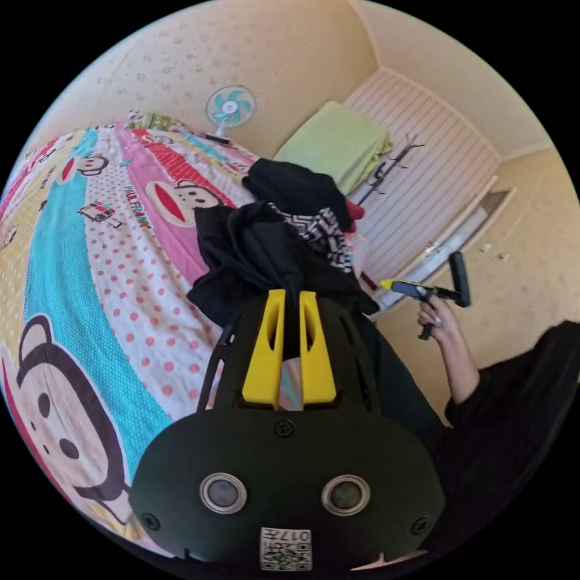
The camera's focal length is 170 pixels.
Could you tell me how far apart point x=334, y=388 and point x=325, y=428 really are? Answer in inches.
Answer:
0.8 in
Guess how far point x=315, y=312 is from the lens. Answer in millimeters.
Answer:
103 mm
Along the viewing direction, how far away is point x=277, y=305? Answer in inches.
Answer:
4.2 in
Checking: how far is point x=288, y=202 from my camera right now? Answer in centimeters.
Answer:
51.6 cm
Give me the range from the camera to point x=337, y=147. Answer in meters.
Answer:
1.569 m
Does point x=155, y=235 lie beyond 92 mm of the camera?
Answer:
yes
